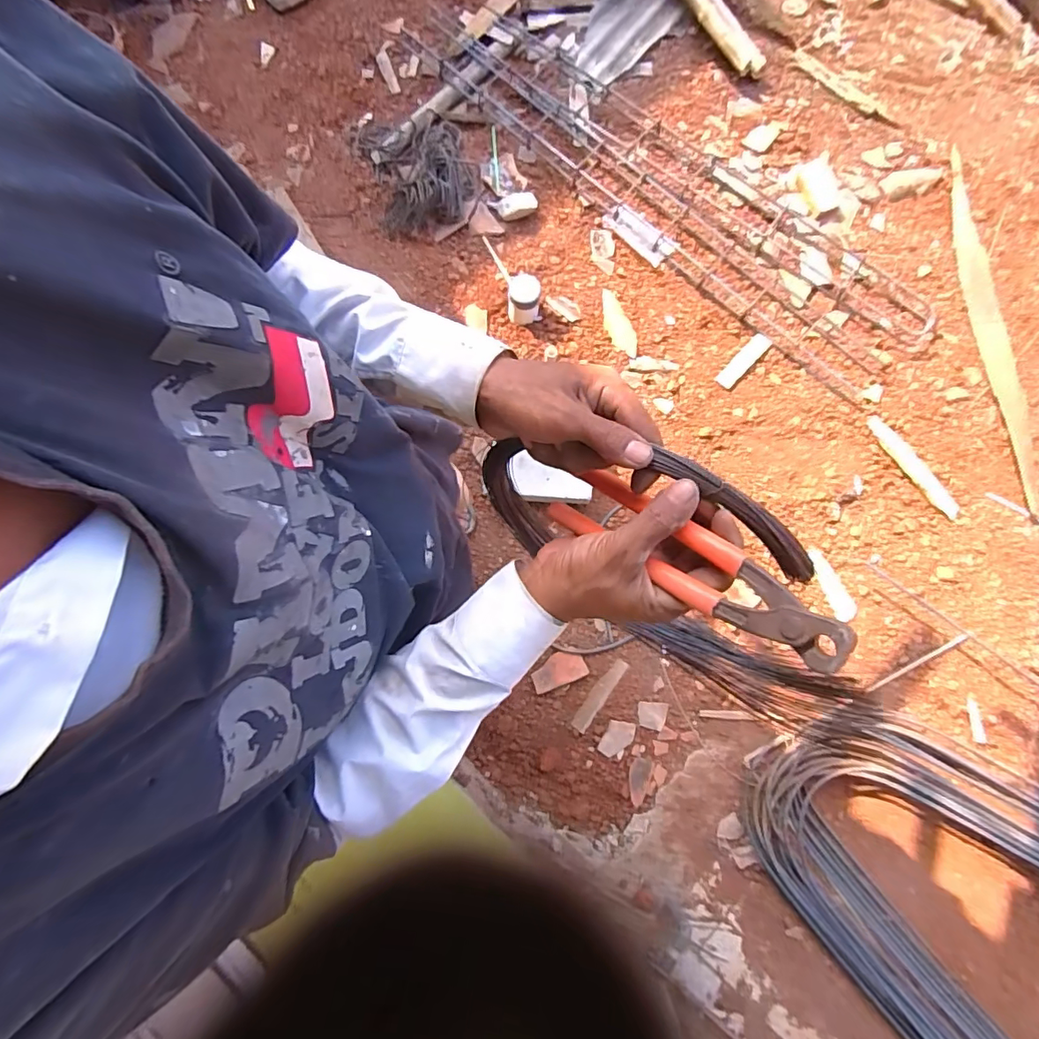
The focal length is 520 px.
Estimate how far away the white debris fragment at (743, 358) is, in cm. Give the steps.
Opposite edges: (766, 337), (720, 386)
Actual size ~ 20.4 cm
Apparent size = sqrt((766 - 720)**2 + (386 - 337)**2) = 67 px
Depth = focal length * actual size / apparent size = 520 * 20.4 / 67 = 158.3 cm
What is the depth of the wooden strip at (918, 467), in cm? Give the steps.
Opposite edges: (868, 416), (958, 518)
Actual size ~ 40.5 cm
Apparent size = sqrt((958 - 868)**2 + (518 - 416)**2) = 136 px
Depth = focal length * actual size / apparent size = 520 * 40.5 / 136 = 154.9 cm
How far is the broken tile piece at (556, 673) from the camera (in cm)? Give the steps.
Opposite edges: (531, 681), (585, 661)
Actual size ~ 15.9 cm
Apparent size = sqrt((585 - 531)**2 + (681 - 661)**2) = 58 px
Depth = focal length * actual size / apparent size = 520 * 15.9 / 58 = 142.6 cm
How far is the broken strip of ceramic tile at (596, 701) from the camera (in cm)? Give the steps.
Opposite edges: (622, 660), (575, 731)
Actual size ~ 23.5 cm
Apparent size = sqrt((622 - 575)**2 + (731 - 660)**2) = 85 px
Depth = focal length * actual size / apparent size = 520 * 23.5 / 85 = 143.8 cm
